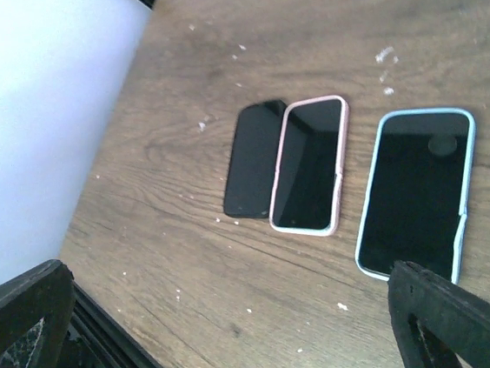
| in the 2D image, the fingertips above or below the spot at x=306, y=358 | above |
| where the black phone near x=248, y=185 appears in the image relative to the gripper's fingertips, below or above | above |
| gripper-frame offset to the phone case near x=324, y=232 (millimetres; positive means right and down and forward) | (+92, +132, +197) |
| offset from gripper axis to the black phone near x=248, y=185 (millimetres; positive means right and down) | (+24, +133) |
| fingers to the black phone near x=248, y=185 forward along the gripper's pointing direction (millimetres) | 290 |
